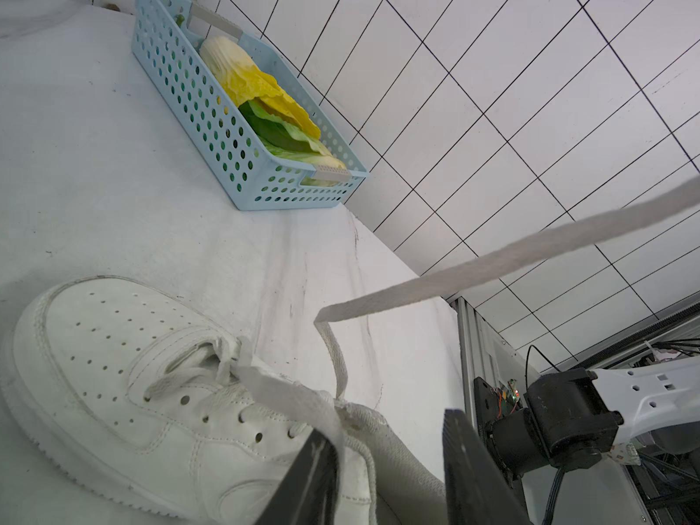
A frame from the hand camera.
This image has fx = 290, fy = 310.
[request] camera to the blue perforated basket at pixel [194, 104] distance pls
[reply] 13.6 in
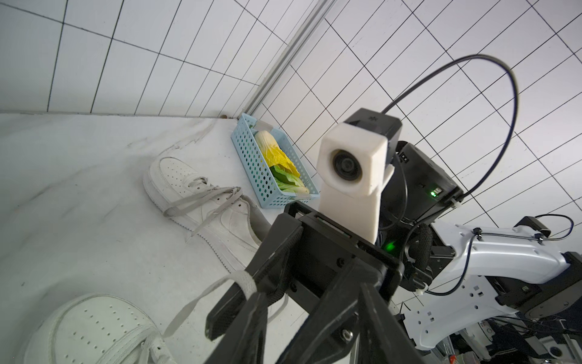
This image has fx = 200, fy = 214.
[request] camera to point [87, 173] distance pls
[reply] 12.1 in
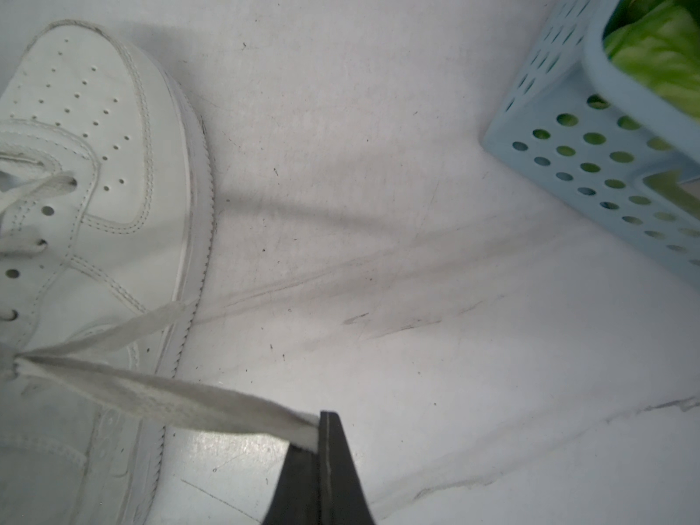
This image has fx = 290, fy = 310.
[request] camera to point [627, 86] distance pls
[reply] 4.6 in
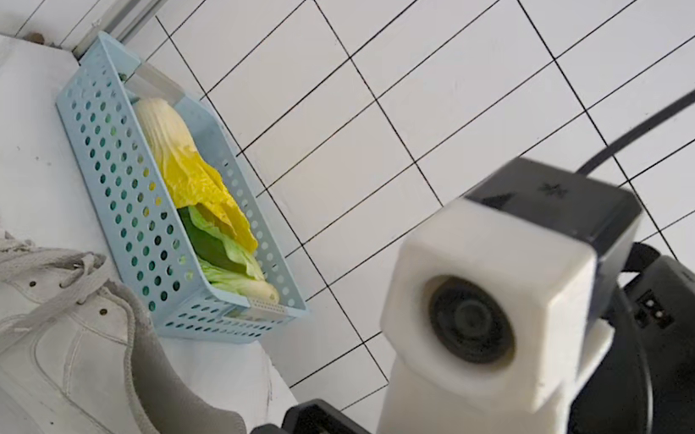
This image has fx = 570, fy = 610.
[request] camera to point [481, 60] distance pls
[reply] 25.6 in
